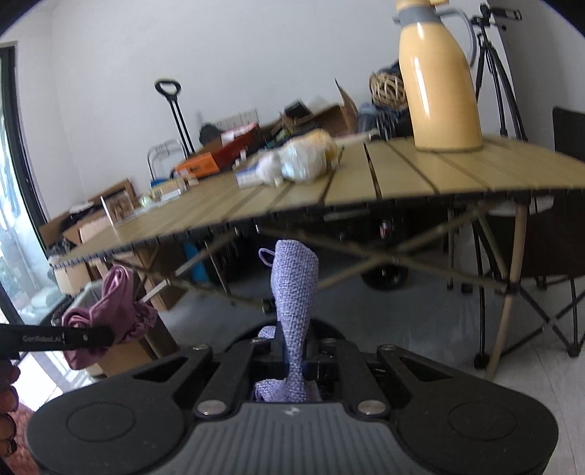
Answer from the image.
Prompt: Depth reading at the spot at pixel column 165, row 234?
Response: 1.1 feet

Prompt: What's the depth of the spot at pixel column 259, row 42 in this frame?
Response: 3.4 feet

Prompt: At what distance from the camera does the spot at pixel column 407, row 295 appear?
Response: 2.8 feet

